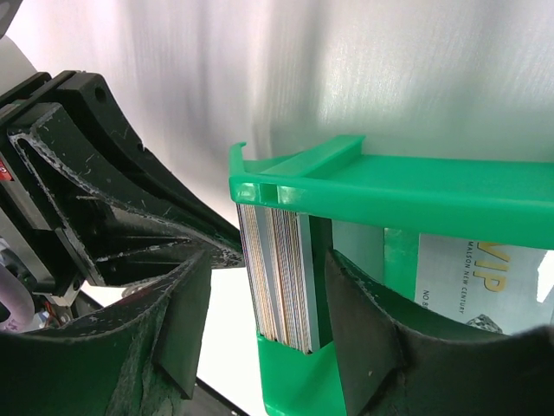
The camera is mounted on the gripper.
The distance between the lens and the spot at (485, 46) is 13 cm.
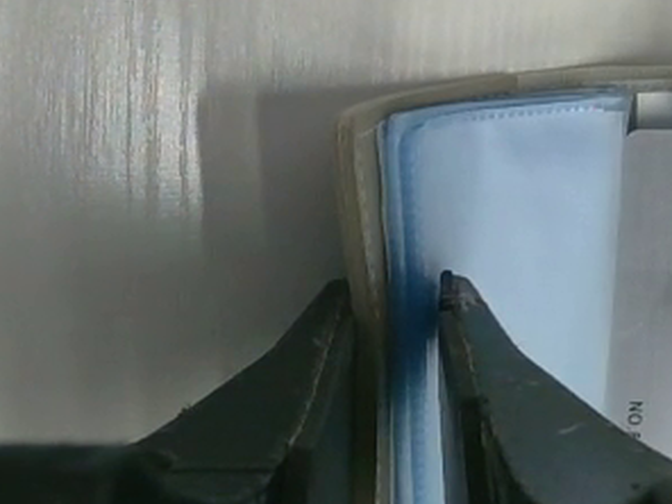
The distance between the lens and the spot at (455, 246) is 14 cm.
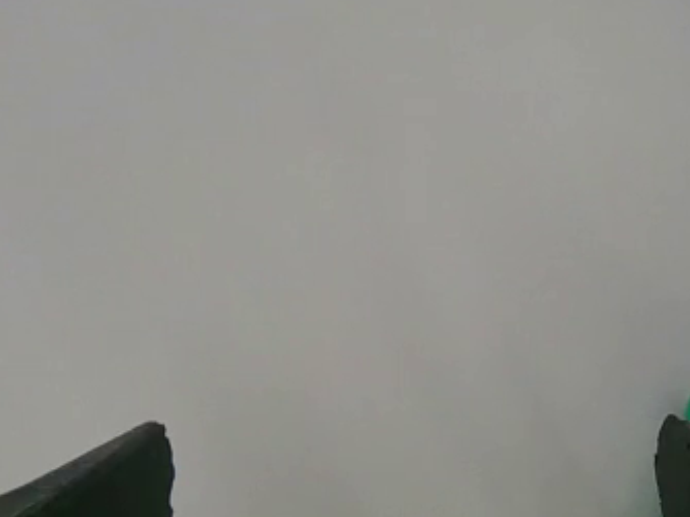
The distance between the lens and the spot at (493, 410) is 33 cm.
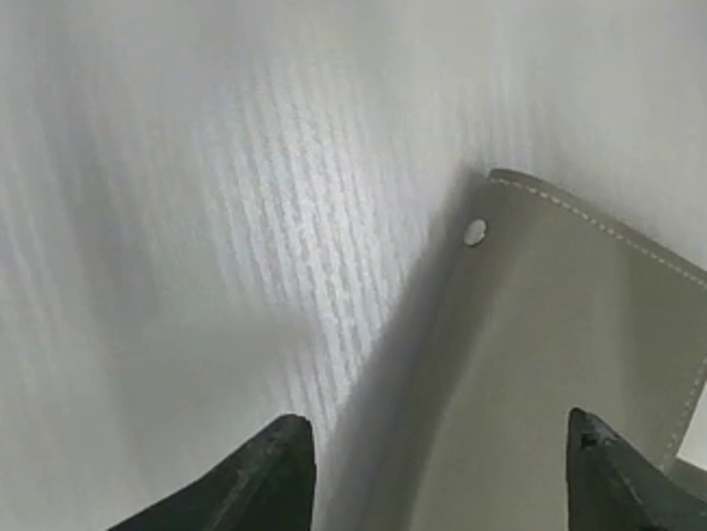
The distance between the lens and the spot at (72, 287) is 16 cm.
